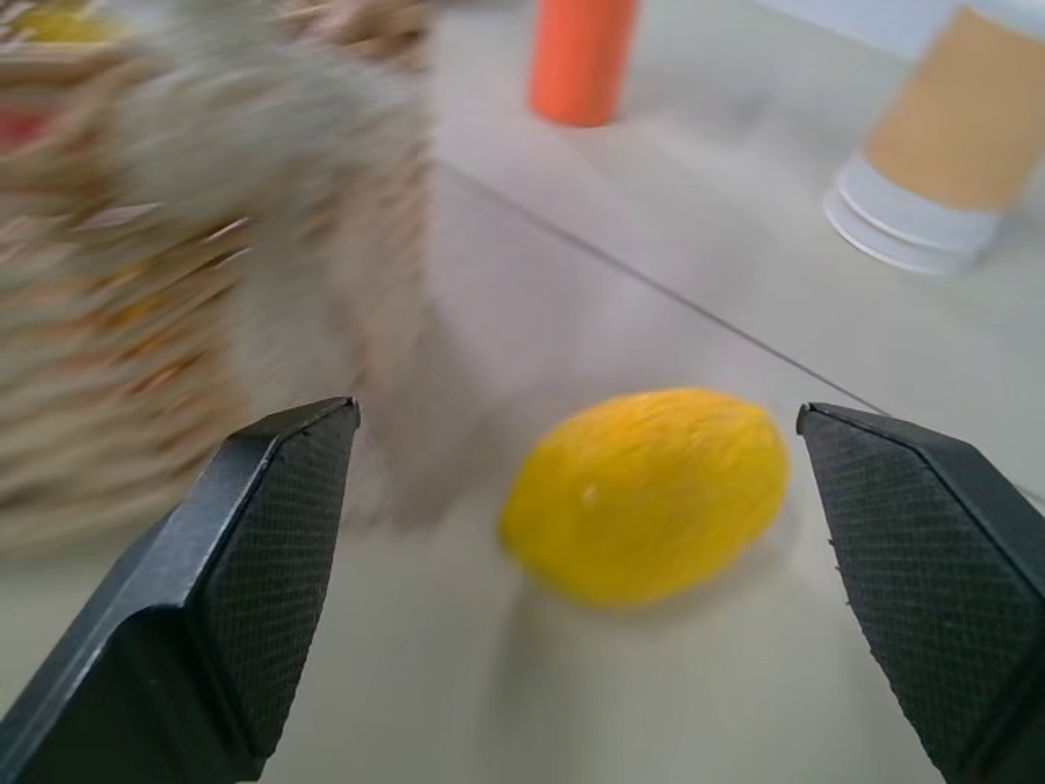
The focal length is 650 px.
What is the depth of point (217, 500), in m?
0.065
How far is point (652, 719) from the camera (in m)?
0.142
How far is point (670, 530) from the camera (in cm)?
14.5
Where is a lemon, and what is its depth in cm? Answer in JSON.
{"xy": [645, 492], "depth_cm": 14.2}
